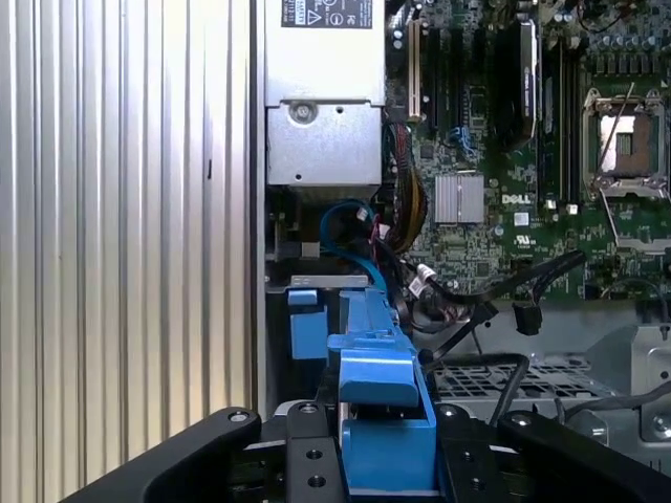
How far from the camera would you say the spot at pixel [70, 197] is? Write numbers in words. Three hundred eighty-six millimetres
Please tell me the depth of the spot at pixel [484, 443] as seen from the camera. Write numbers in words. One hundred one millimetres
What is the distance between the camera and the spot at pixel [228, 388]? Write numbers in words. Three hundred ninety-two millimetres
